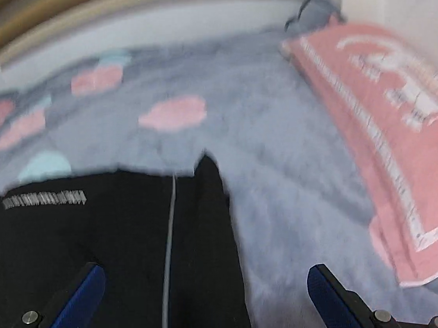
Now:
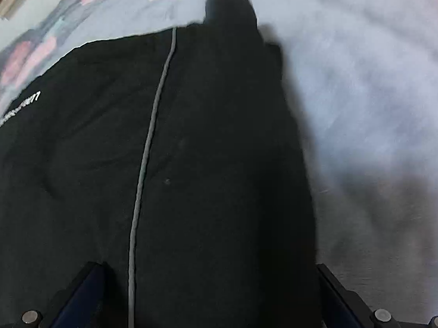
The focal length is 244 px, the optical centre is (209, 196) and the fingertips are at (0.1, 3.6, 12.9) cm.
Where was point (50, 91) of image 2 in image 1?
[92, 200]
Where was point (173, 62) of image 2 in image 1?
[176, 205]
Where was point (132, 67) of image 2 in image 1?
[149, 201]
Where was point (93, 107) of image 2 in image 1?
[124, 224]
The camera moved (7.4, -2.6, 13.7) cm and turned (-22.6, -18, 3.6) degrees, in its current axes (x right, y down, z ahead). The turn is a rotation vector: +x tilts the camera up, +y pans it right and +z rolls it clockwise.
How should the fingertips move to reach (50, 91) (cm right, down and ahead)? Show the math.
Same point in image 1: (92, 200)
Lens distortion: too large to triangulate
Depth ≈ 16.7 cm
Right of the camera ≈ -14.0 cm
Down from the camera ≈ -9.3 cm
From the fingertips = (right, down, depth) − fingertips = (-14.0, -9.3, 16.7) − (0.1, 3.6, 12.9) = (-14.1, -12.9, 3.8) cm
If I closed now, would that point be between the fingertips? no
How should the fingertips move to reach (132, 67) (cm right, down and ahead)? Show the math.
Same point in image 1: (149, 201)
Lens distortion: too large to triangulate
Depth ≈ 15.1 cm
Right of the camera ≈ -5.5 cm
Down from the camera ≈ -9.3 cm
From the fingertips = (right, down, depth) − fingertips = (-5.5, -9.3, 15.1) − (0.1, 3.6, 12.9) = (-5.6, -12.9, 2.2) cm
If I closed now, would that point be between the fingertips? no
